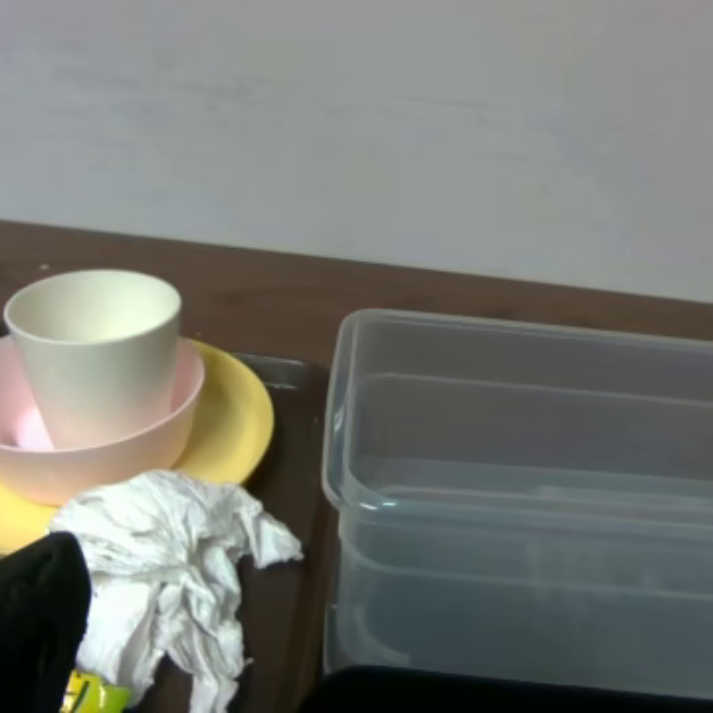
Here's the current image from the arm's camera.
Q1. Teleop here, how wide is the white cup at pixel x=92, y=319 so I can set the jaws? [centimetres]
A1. 7.2 centimetres, roughly.

